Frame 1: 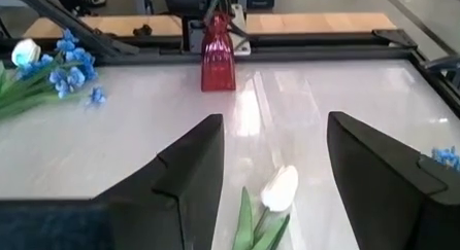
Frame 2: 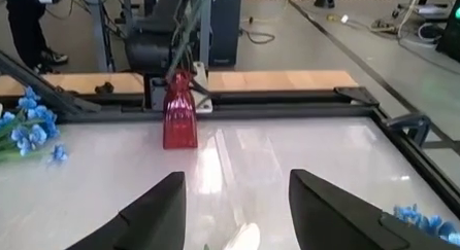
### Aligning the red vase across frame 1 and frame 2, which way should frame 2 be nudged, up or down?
up

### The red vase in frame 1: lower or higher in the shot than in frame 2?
higher

